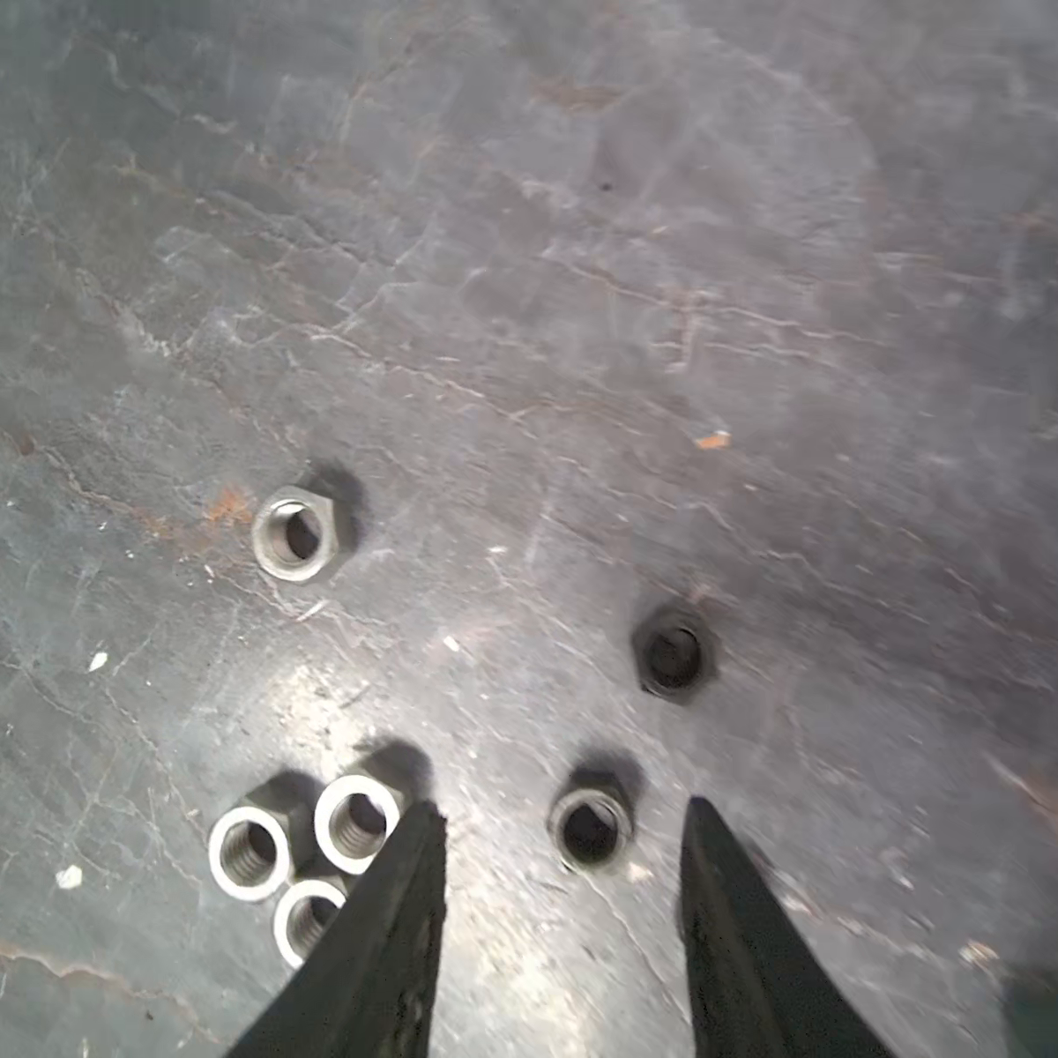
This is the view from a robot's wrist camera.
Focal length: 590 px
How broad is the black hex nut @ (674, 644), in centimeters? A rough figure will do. 2 cm wide.
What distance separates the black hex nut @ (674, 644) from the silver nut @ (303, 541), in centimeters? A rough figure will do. 11 cm
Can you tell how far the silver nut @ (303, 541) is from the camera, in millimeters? Somewhere near 172 mm.
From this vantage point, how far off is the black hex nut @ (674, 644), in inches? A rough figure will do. I'd say 6 in.
